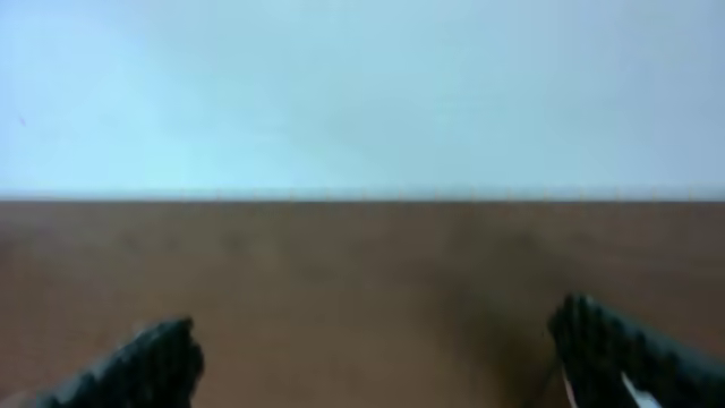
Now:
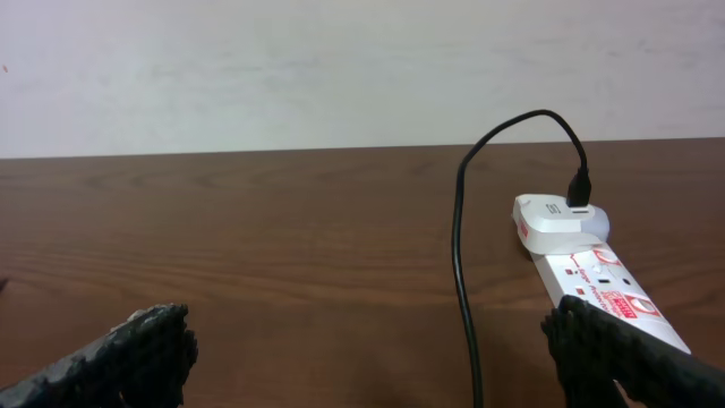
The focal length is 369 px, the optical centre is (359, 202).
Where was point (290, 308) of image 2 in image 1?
out of view
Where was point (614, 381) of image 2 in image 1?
on the gripper
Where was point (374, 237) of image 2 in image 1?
[410, 350]
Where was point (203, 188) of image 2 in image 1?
[236, 251]
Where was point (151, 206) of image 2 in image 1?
[188, 275]
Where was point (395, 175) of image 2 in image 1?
[433, 247]
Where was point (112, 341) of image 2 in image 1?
on the gripper
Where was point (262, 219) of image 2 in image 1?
[297, 307]
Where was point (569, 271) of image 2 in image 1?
out of view
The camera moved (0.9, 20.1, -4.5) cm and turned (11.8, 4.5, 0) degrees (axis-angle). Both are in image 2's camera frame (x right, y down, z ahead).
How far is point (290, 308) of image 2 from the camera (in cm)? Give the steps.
In image 1: out of view, so can't triangulate
Depth by eye ~ 32.8 cm
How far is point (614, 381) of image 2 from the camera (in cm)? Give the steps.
In image 1: it moves with the camera, so can't triangulate
Depth by eye ~ 7.5 cm
